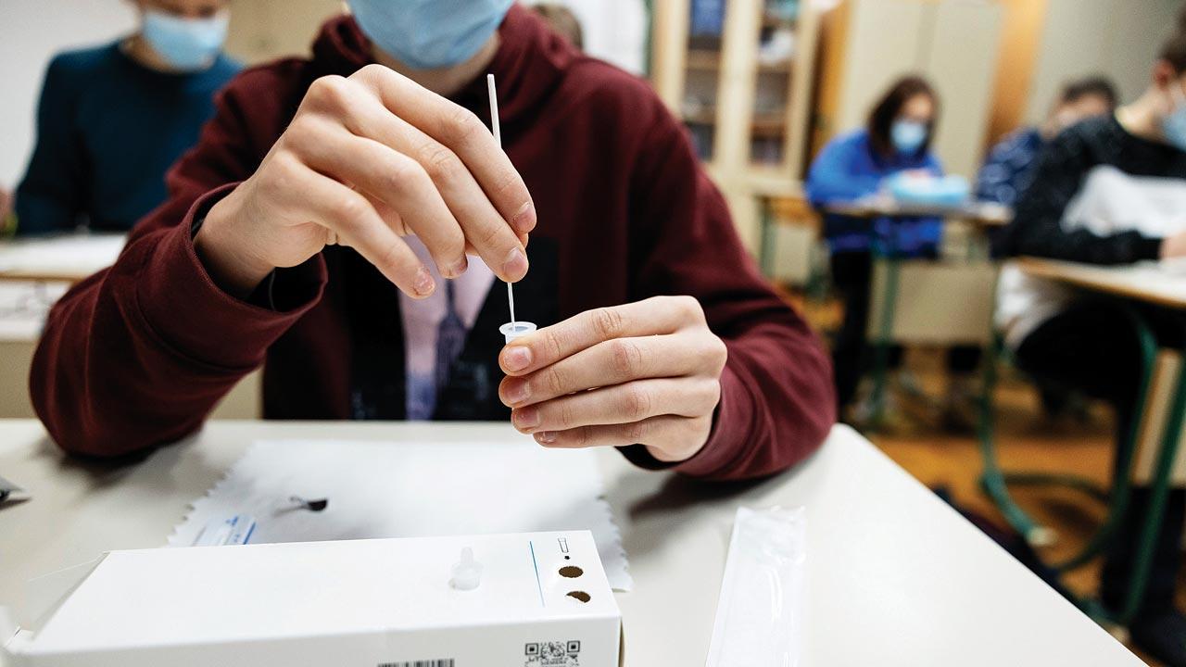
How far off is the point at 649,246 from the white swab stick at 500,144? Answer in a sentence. Taking depth into account, the white swab stick at 500,144 and the point at 649,246 are 27.2 centimeters apart.
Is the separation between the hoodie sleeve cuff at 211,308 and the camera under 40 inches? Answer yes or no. Yes.
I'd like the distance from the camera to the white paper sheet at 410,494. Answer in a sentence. The depth of the white paper sheet at 410,494 is 46.0 centimeters.
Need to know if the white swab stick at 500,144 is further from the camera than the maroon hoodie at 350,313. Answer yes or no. No.
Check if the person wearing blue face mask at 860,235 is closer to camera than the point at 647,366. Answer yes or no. No.
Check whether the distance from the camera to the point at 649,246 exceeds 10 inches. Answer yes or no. Yes.
